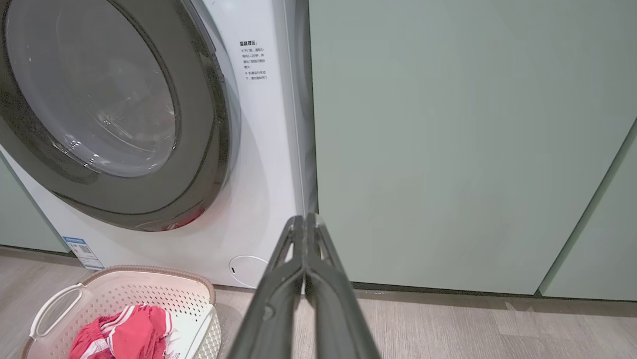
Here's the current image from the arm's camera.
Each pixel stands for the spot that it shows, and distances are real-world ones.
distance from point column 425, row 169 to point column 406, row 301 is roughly 36 cm
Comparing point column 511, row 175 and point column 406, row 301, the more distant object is point column 406, row 301.
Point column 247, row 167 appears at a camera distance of 46 cm.
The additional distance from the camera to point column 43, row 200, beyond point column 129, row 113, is 12 cm.
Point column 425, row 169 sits 44 cm from the camera.
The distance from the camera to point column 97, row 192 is 50 cm.
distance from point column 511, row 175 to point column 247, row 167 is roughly 40 cm
